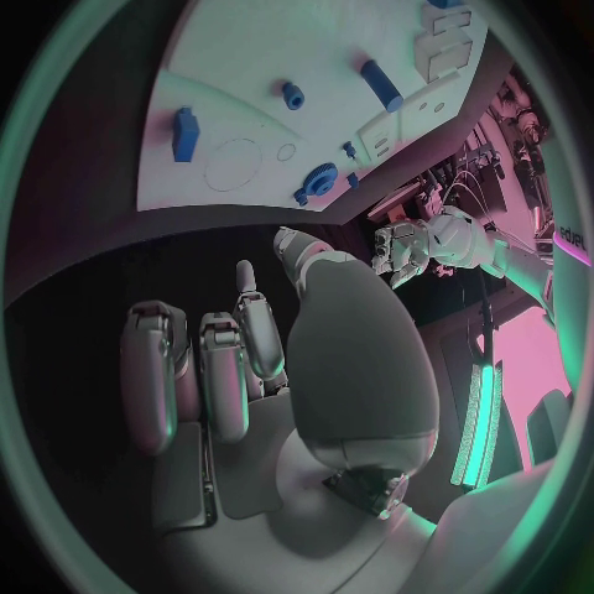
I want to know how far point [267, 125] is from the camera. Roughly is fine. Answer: 12 cm
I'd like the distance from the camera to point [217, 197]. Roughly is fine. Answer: 18 cm
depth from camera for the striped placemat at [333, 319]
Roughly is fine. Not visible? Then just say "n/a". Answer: n/a
